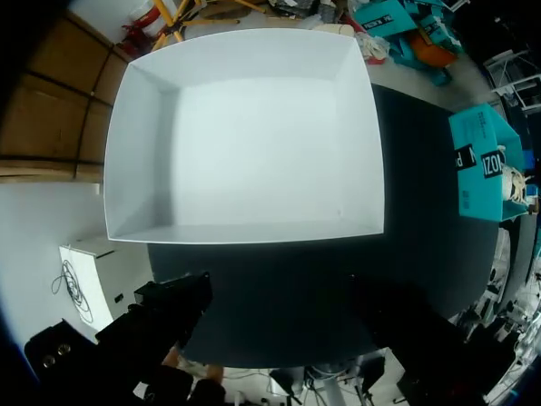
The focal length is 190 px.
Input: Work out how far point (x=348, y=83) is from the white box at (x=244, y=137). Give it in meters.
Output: 0.212 m.
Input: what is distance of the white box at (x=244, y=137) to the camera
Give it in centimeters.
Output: 33.6 cm.
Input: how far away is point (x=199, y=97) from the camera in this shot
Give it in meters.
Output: 0.333 m.
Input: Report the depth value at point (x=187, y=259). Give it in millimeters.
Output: 347 mm.
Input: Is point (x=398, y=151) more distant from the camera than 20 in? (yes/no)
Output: No.
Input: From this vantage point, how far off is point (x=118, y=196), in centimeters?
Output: 23.8 cm.
